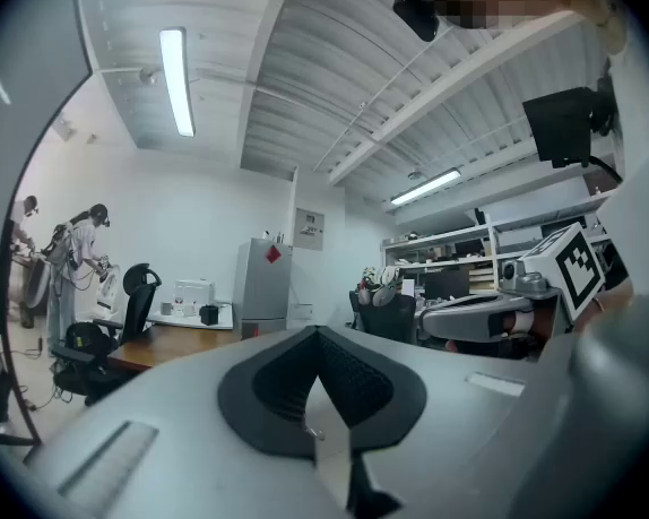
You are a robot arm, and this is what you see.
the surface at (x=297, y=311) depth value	8 feet
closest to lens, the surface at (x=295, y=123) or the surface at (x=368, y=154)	the surface at (x=295, y=123)
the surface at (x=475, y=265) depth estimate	7 feet
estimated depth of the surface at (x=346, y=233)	10 feet
